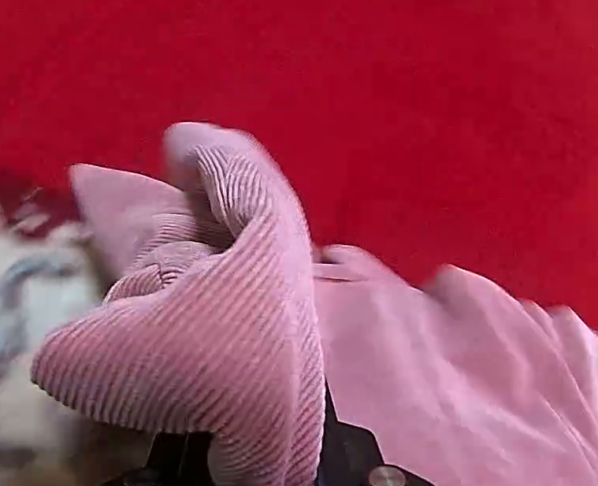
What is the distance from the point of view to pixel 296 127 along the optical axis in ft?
1.48

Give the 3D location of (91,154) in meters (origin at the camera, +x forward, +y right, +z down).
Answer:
(0.407, -0.187, -0.082)

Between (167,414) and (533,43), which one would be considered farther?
(533,43)

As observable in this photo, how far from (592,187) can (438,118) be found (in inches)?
8.30

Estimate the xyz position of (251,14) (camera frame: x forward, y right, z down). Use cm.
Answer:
(45.7, -4.5, -23.6)

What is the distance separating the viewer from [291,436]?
8.1cm

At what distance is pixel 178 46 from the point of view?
0.44m

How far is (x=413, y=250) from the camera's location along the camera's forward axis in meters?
0.45

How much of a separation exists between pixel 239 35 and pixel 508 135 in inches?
12.00

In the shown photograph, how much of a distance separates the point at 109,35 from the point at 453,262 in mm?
411

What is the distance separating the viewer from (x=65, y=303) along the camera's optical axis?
25.1 centimetres

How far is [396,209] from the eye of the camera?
0.46 metres

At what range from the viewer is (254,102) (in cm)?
44.5

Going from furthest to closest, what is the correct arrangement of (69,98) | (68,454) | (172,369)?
(69,98) → (68,454) → (172,369)

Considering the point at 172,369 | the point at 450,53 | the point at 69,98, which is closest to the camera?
the point at 172,369

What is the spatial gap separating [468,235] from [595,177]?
0.20 m

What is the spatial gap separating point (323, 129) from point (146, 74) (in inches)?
7.07

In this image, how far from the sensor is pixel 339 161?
454 millimetres

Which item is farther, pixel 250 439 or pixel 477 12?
pixel 477 12

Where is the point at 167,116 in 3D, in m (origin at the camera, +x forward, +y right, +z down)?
(0.427, -0.121, -0.118)

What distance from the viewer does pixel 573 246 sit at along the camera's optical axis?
1.572 ft

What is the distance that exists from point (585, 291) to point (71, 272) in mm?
504

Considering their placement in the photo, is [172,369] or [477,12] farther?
[477,12]
